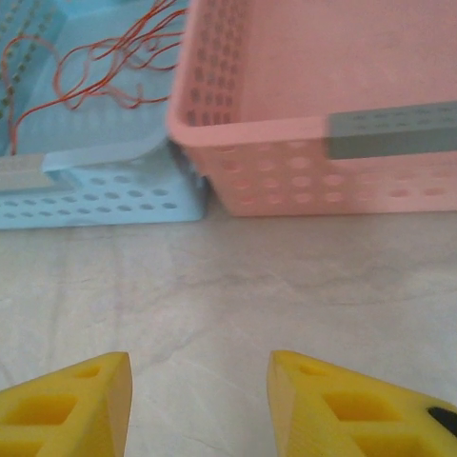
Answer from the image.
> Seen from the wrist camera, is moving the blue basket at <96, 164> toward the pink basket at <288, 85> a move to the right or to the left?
right
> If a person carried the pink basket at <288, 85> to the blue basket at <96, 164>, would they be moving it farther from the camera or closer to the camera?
closer
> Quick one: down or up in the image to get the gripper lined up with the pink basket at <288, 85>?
up
